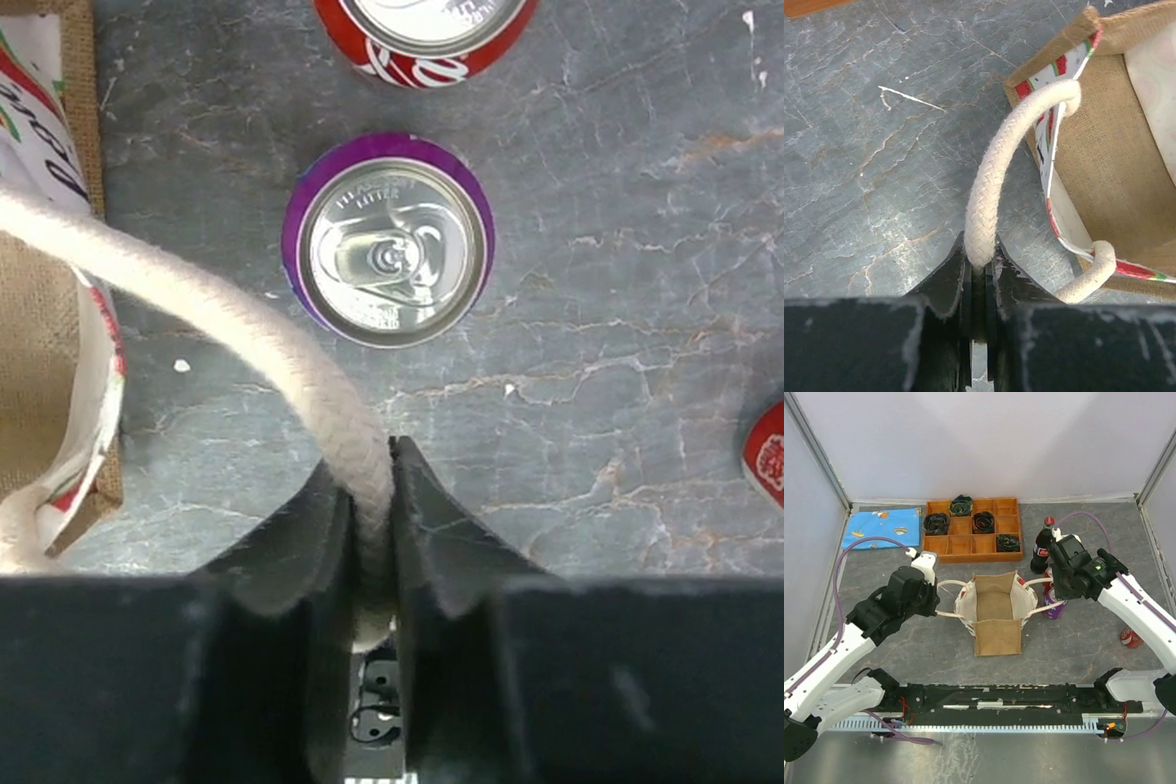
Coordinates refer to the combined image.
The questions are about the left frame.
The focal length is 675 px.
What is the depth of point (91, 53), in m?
0.260
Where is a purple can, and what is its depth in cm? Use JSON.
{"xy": [388, 238], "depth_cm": 18.8}
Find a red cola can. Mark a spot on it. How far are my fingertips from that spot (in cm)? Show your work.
Where the fingertips would meet: pixel (373, 458), depth ≈ 14.9 cm
Red cola can: pixel (424, 16), depth ≈ 16.9 cm
Forward = object depth − fingertip depth = 16.9 − 14.9 = 2.0 cm
Right of the fingertips ≈ 1.3 cm
Down from the fingertips ≈ -10.9 cm
Total distance = √(forward² + right² + down²) = √(2.0² + 1.3² + (-10.9)²) = 11.2 cm
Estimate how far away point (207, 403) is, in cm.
32.5
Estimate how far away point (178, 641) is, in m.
0.034
